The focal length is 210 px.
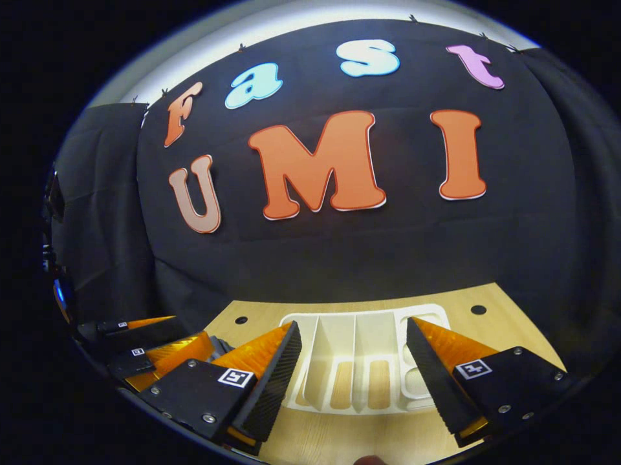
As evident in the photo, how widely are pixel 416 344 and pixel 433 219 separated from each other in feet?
1.598

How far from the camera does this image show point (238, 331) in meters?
0.629

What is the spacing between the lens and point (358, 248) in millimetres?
587

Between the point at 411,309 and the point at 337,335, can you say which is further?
the point at 337,335

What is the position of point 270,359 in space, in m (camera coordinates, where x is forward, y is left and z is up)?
(0.093, 0.026, -0.079)

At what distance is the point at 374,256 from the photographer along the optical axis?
1.917 ft

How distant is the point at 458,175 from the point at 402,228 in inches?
9.26

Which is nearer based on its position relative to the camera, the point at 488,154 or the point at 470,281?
the point at 488,154

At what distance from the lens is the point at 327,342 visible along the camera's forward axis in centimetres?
42.8

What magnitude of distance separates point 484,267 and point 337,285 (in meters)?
0.518

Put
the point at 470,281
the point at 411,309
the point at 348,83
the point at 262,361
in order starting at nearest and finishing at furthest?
1. the point at 262,361
2. the point at 411,309
3. the point at 348,83
4. the point at 470,281

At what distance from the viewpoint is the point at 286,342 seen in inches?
4.55

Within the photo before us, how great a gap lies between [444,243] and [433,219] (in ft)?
0.315

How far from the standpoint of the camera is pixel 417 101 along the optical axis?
1.250 feet

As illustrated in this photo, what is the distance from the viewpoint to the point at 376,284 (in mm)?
629

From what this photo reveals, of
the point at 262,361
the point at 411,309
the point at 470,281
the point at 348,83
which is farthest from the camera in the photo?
the point at 470,281

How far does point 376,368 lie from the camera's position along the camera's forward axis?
36.1 cm

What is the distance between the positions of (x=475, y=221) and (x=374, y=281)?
0.386 meters

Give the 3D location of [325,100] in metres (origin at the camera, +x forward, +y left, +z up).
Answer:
(0.444, -0.022, 0.400)

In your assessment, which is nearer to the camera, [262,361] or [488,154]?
[262,361]

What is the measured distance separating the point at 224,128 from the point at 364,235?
58.6 centimetres

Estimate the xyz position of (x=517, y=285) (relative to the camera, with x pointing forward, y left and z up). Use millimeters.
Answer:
(475, -802, -238)

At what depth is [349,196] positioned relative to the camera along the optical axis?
0.524 meters
